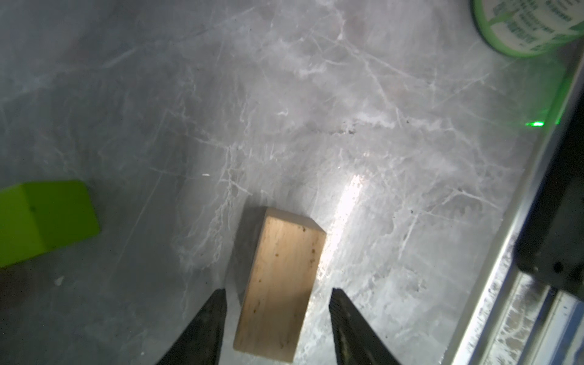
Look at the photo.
how far to the plain-wood brick from gripper tips in each direction
left: 0.1 inches, up: 0.5 inches and back: 0.1 inches
If the hand keeps moving straight where it points, how far until the fingertips are level with the metal rail?
around 1.3 inches
Left or right of the gripper: the metal rail?
right
